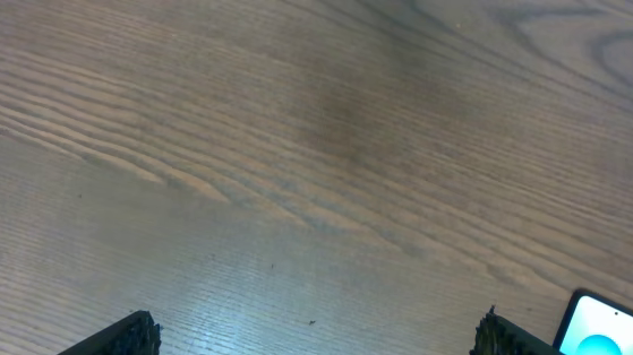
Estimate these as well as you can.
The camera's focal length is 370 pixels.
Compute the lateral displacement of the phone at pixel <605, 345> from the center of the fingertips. Right by 25.3 centimeters
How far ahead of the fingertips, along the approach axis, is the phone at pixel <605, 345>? 16.4 centimeters
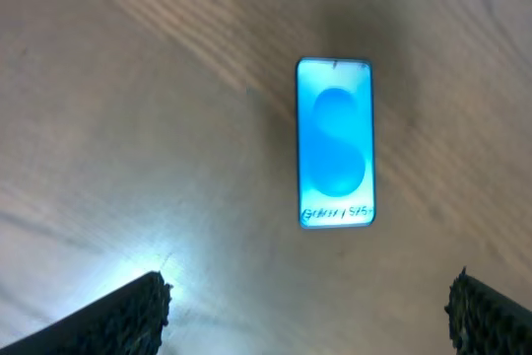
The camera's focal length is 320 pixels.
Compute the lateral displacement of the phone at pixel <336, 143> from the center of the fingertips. Right by 2.3 centimeters
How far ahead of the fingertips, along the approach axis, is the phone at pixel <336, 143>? 21.4 centimeters
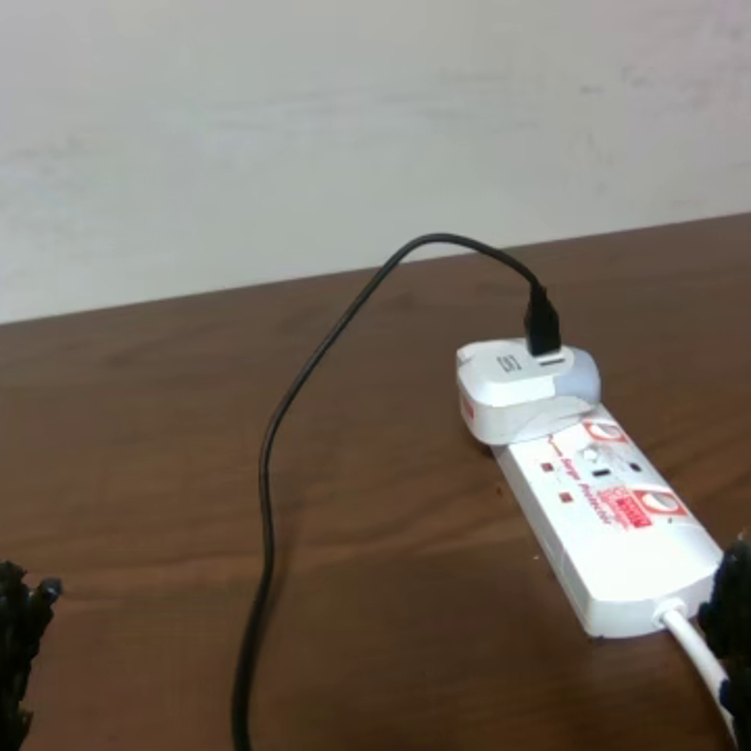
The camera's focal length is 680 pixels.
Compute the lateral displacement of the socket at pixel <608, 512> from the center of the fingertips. Right by 11.1 centimeters
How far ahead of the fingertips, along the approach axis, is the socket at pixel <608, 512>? 17.4 centimeters
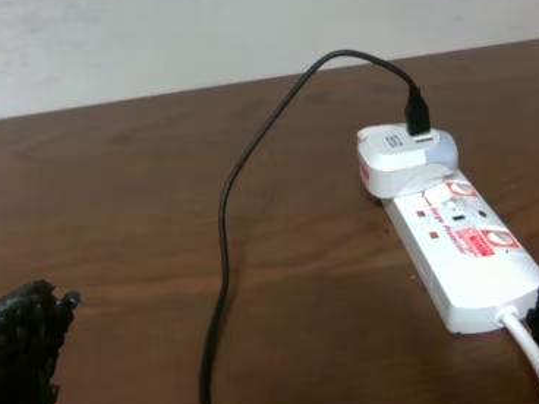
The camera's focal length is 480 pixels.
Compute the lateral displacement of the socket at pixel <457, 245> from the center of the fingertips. Right by 10.8 centimeters
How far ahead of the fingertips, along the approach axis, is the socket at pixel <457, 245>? 17.5 centimeters
